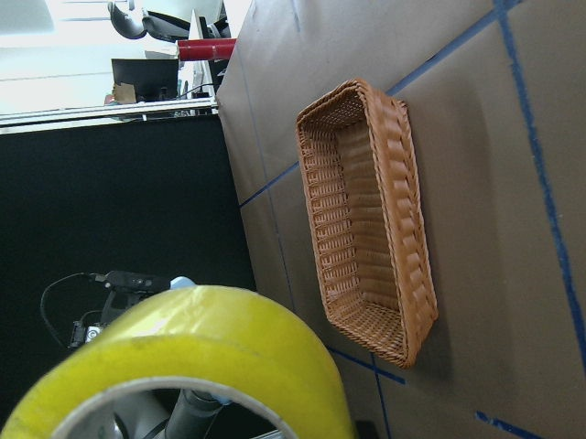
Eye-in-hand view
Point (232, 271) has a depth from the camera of 148.1 cm.
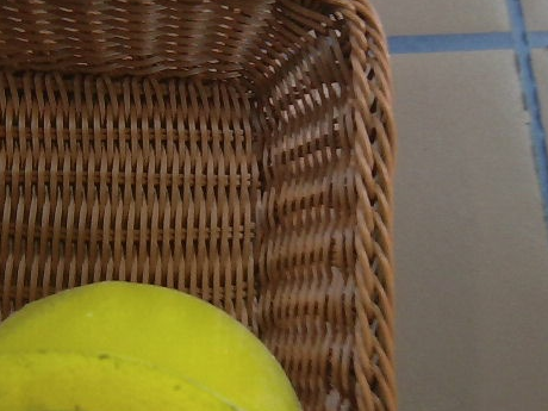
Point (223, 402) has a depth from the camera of 10.2 cm.
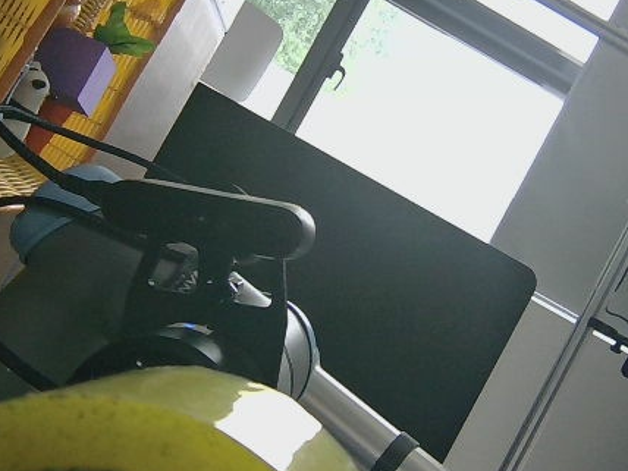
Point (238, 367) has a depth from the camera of 29.4 cm.
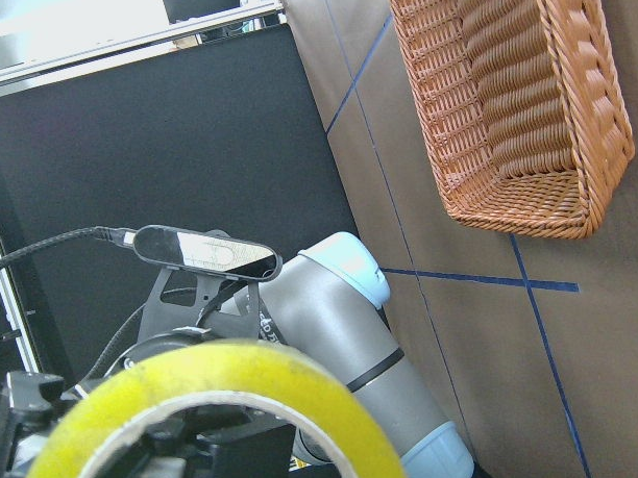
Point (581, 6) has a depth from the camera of 32.9 cm.
